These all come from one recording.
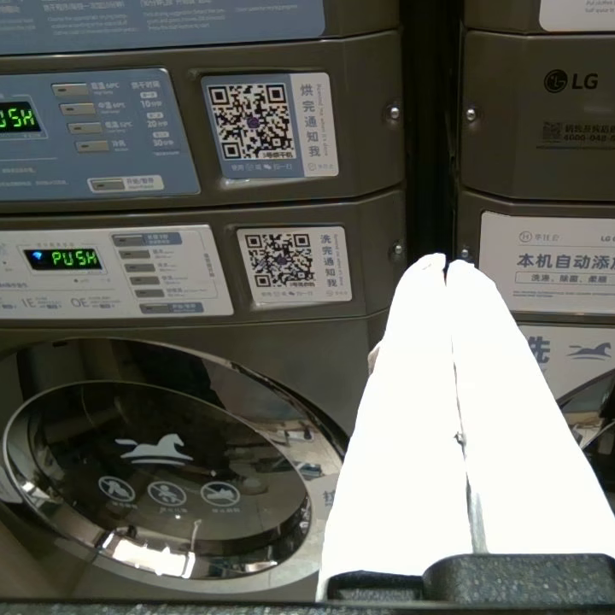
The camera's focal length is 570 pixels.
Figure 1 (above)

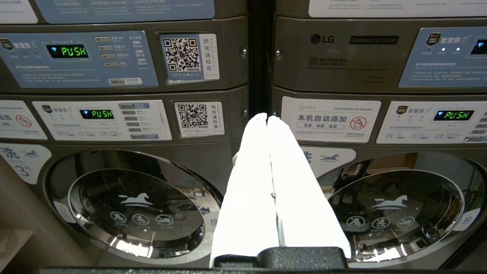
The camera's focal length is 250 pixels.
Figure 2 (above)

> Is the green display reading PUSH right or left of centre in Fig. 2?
Left
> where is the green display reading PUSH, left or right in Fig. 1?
Left
